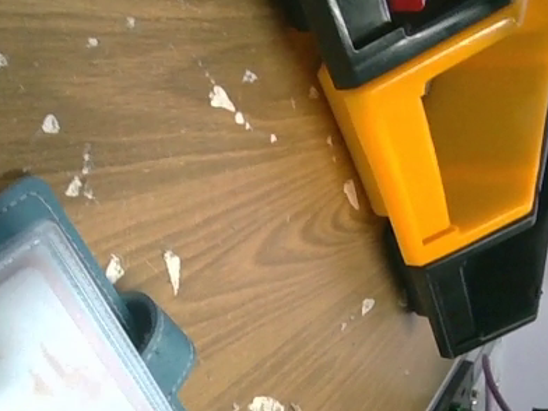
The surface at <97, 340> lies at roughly 12.2 cm from the camera.
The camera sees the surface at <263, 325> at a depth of 21.6 cm.
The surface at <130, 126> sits 15.2 cm from the camera.
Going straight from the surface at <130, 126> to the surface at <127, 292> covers 4.6 cm.
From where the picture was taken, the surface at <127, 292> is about 15.0 cm away.
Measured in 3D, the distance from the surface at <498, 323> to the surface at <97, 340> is 31.3 cm.
